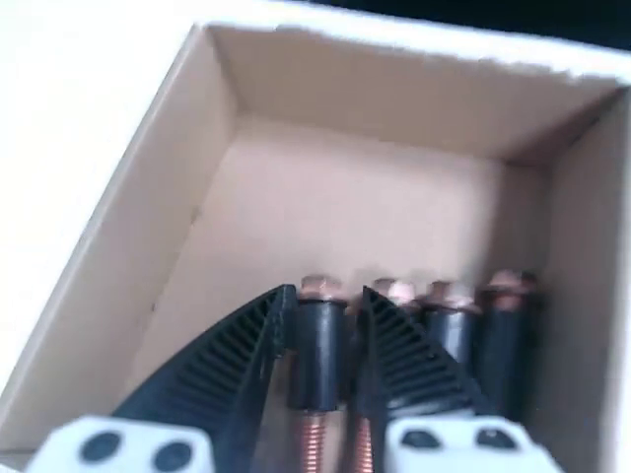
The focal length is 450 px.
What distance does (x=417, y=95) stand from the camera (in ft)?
0.56

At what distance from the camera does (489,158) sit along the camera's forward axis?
0.19m

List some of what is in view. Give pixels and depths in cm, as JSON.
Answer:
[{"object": "cardboard box", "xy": [394, 109], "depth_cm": 18.1}]

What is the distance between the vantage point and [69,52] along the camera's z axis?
0.797 ft

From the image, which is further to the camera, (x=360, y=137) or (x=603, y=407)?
(x=360, y=137)

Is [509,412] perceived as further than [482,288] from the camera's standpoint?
No

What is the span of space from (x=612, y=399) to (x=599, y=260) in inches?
1.67

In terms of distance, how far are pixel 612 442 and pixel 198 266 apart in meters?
0.15

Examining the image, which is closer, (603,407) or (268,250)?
(603,407)

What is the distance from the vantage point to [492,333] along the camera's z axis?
0.15m

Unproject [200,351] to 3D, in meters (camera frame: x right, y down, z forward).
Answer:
(-0.025, 0.027, 0.100)

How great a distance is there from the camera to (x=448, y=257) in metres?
0.17

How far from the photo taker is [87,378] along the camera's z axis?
14.9 cm

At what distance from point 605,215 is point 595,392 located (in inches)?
2.12

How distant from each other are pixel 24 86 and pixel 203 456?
9.56 inches

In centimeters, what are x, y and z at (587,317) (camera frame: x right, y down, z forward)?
(8.2, 2.6, 13.4)

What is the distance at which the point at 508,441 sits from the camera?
7.5 centimetres

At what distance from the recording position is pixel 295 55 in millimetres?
172
